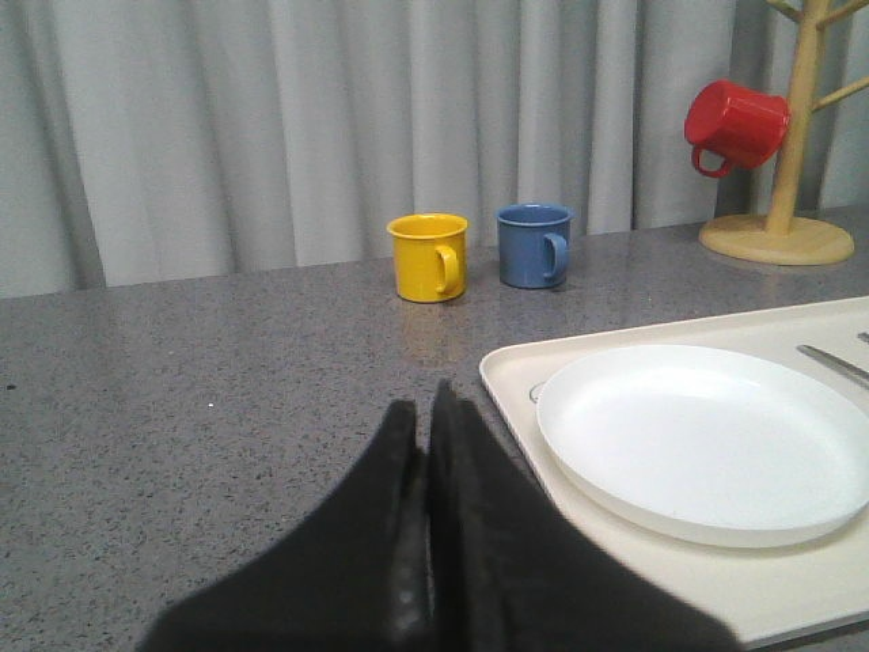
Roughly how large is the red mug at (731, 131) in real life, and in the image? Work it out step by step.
Real span ≈ 9.9 cm
Edge pixels: (687, 118), (779, 147)
Apparent span = √((779 − 687)² + (147 − 118)²) = 96 px
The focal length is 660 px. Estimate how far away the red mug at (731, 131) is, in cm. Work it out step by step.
Distance from the camera = focal length × real span ÷ apparent span = 660 × 9.9 ÷ 96 = 68.1 cm
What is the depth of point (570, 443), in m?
0.407
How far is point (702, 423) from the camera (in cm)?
42.0
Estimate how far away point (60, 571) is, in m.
0.331
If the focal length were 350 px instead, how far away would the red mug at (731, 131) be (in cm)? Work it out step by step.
Distance from the camera = focal length × real span ÷ apparent span = 350 × 9.9 ÷ 96 = 36.1 cm
